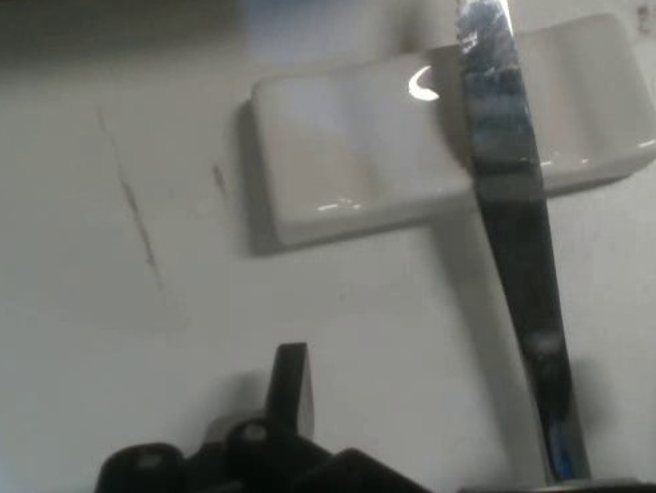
[request] Give the 3D distance separating the surface at <440, 326> and the polished metal knife at pixel <507, 186>.
A. 2 cm
B. 4 cm
C. 16 cm
D. 8 cm
[reply] B
[request] Give the 3D distance separating the surface at <56, 110> and the surface at <604, 126>.
A. 58 cm
B. 115 cm
C. 15 cm
D. 29 cm
[reply] C
[request] Give the 3D distance separating the surface at <528, 3> and the surface at <575, 96>.
A. 2 cm
B. 7 cm
C. 13 cm
D. 4 cm
[reply] D
[request] Give the 3D distance separating the surface at <128, 251> and the surface at <611, 36>.
A. 3 cm
B. 7 cm
C. 14 cm
[reply] C
[request] From the camera, how far is the surface at <128, 251>?
A. 13 cm
B. 37 cm
C. 21 cm
[reply] C
[request] quick check: the polished metal knife at pixel <507, 186> or the surface at <528, 3> closer to cam?
A. the surface at <528, 3>
B. the polished metal knife at pixel <507, 186>
[reply] B
